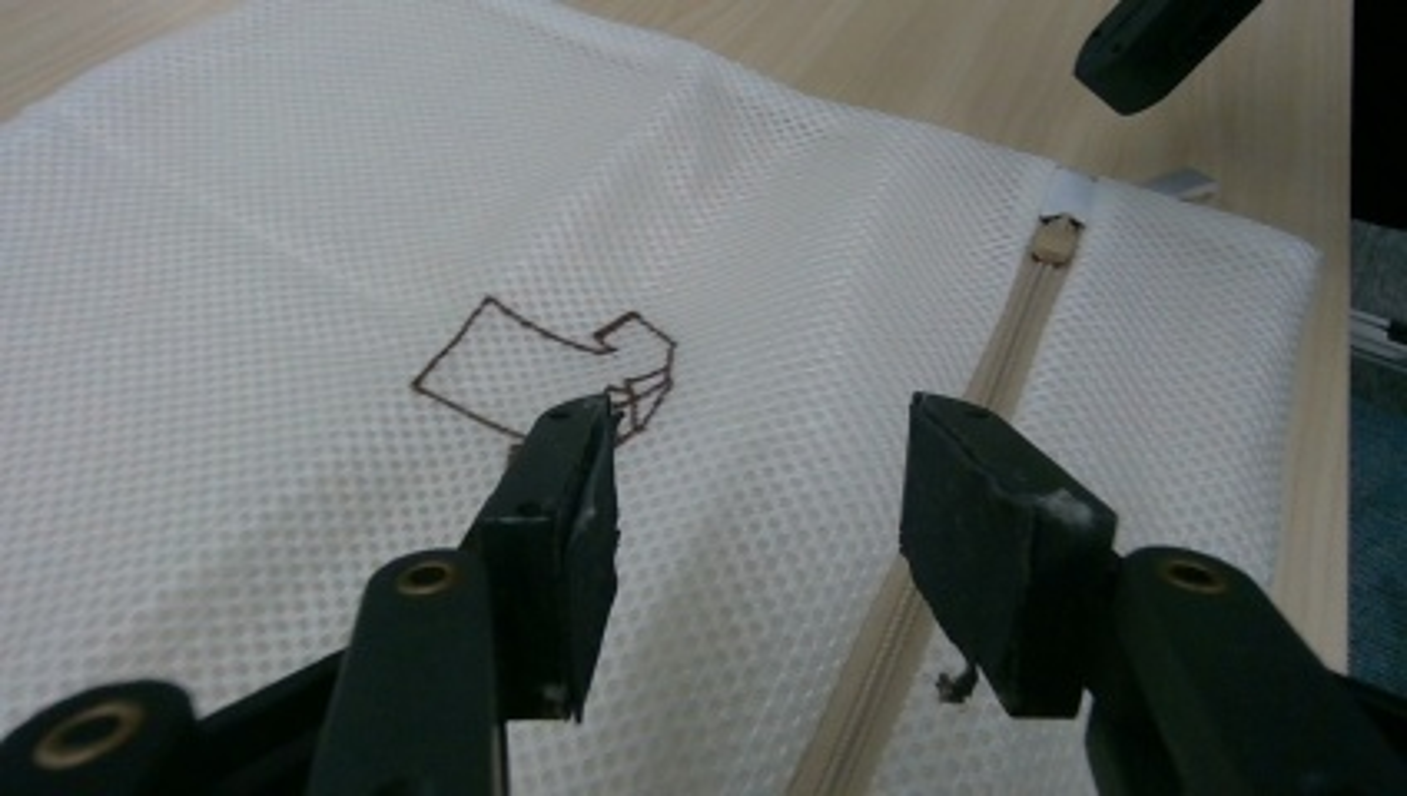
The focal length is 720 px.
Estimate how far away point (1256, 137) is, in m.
0.270
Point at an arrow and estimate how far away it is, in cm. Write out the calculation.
Position in the image: (509, 369)
Opposite edges: (432, 359), (673, 387)
Apparent size = √((673 - 432)² + (387 - 359)²) = 243 px
Real size ≈ 6.4 cm
Depth = focal length · real size / apparent size = 720 · 6.4 / 243 = 19.0 cm
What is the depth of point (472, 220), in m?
0.220
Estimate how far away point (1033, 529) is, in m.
0.070
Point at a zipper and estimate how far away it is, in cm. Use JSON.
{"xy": [841, 754], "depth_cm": 14.0}
